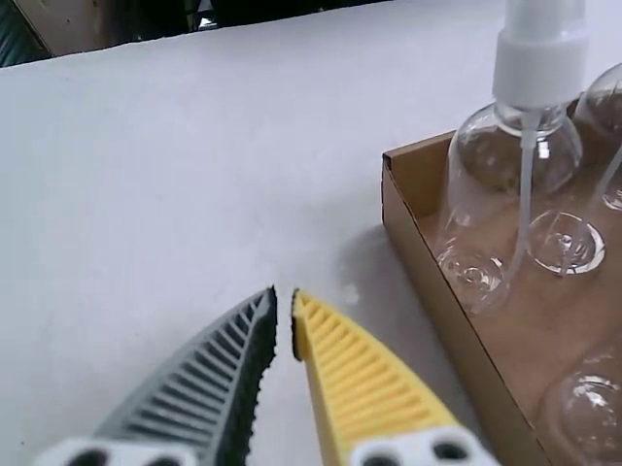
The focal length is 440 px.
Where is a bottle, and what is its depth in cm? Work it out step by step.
Position in the image: (517, 149)
Endpoints: (459, 129), (573, 175)
Span in the image = sqrt((573 - 459)^2 + (175 - 129)^2) = 123 px
Physical span: about 4.0 cm
Distance from the camera = focal length * physical span / span in the image = 440 * 4.0 / 123 = 14.3 cm
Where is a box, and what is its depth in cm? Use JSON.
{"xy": [562, 317], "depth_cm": 20.8}
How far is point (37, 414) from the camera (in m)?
0.200
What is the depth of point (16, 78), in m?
0.391
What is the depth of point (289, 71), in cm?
34.7
